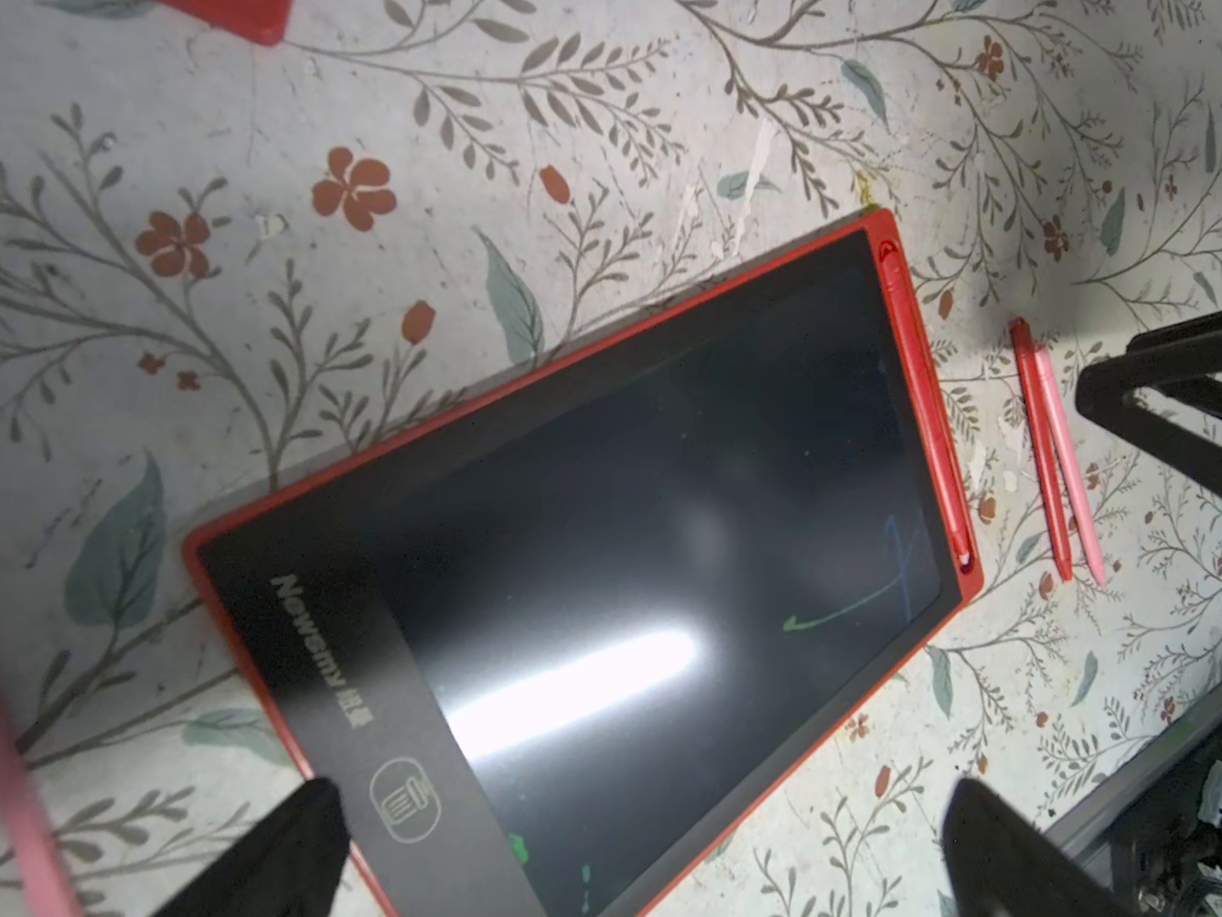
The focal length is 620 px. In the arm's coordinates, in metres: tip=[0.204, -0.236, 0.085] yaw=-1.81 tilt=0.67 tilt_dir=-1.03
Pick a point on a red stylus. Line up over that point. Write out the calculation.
Red stylus: pixel (1021, 329)
Spot straight below the gripper: (507, 670)
Gap right in the picture ≈ 0.211 m
Gap up in the picture ≈ 0.098 m
Picture right, in the arm's axes = (cos(yaw), sin(yaw)) = (cos(-1.81), sin(-1.81)) = (-0.237, -0.972)
Picture up, in the arm's axes = (-sin(yaw), cos(yaw)) = (0.972, -0.237)
Move = gap right × picture right + gap up × picture up = 0.211 × (-0.237, -0.972) + 0.098 × (0.972, -0.237) = (0.045, -0.228) m
Target = tip + move = (0.204, -0.236) + (0.045, -0.228) = (0.249, -0.464) m
Length of the move = √(0.045² + (-0.228)²) = 0.232 m
Lined up before moving (within 0.02 m)? 0.232 ≥ 0.02, so no
